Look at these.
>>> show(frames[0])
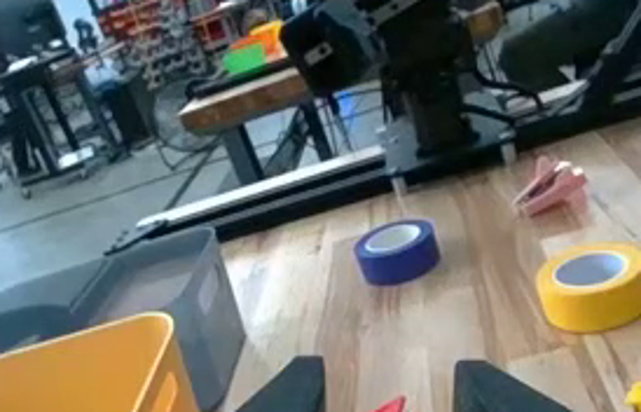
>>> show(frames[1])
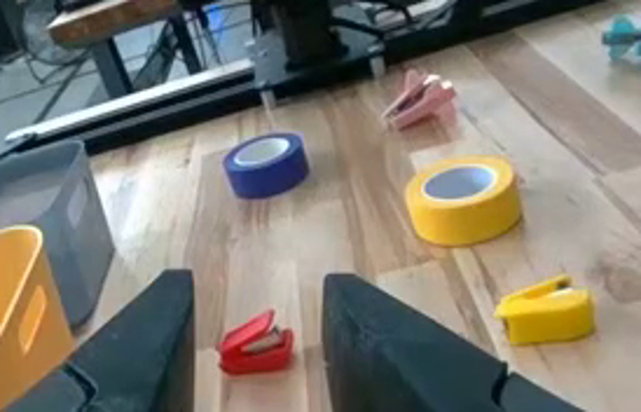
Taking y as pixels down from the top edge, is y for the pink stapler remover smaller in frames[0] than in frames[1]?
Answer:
No
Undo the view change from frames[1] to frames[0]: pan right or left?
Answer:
Right
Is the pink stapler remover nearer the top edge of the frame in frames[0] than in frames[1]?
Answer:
No
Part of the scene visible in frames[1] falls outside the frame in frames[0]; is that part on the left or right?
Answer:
Right
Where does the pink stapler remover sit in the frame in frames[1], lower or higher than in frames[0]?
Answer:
Higher
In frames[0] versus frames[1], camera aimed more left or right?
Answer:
Left
